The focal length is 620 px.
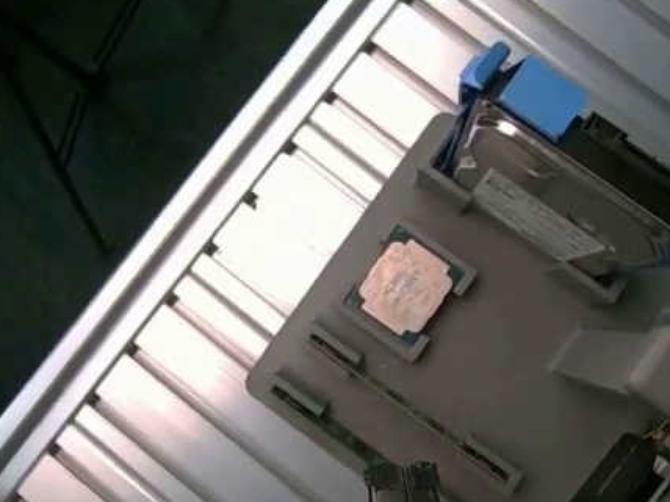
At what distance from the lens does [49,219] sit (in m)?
1.29

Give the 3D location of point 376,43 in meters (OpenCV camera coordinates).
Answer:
(0.026, -0.129, 0.390)

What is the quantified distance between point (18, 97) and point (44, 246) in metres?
0.33

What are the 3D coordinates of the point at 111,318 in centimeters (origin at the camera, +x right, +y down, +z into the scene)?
(-13.9, 4.3, 39.0)

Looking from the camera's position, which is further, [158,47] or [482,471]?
[158,47]

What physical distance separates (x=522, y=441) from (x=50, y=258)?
1163 mm

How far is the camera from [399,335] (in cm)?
35.1

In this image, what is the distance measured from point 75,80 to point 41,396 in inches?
41.85

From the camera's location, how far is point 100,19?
1.30 m

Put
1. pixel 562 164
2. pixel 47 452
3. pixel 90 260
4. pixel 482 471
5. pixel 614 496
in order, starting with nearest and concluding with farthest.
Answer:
pixel 562 164, pixel 614 496, pixel 482 471, pixel 47 452, pixel 90 260

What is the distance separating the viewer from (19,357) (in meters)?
1.27

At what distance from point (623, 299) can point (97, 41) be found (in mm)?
1235

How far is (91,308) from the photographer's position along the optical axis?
389 mm

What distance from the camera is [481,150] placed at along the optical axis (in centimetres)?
25.9

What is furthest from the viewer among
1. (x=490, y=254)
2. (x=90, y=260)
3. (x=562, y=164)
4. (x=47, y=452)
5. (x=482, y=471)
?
(x=90, y=260)

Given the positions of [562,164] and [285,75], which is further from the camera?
[285,75]

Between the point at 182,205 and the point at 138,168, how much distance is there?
0.94 m

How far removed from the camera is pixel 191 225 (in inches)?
15.40

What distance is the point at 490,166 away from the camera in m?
0.27

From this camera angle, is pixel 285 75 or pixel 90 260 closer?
pixel 285 75

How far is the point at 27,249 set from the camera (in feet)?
4.23

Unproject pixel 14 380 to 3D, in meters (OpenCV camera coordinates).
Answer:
(-0.653, 0.267, 1.268)

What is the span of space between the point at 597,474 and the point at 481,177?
6.68 inches
